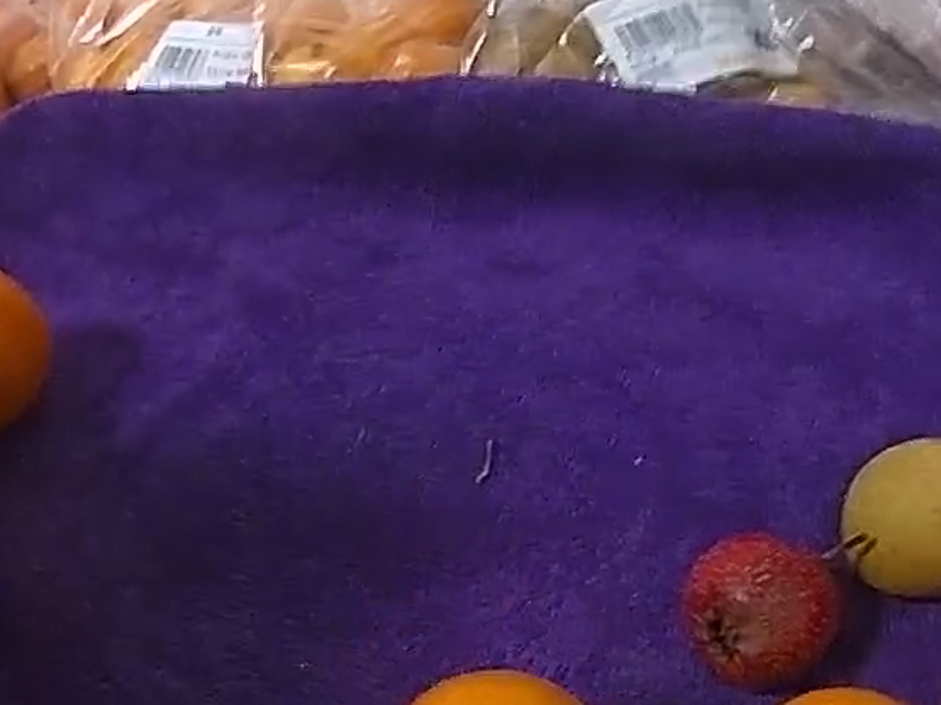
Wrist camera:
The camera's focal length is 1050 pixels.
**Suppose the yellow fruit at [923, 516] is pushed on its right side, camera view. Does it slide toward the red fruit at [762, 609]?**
Yes

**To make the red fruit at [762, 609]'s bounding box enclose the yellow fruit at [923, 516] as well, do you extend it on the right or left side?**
Right

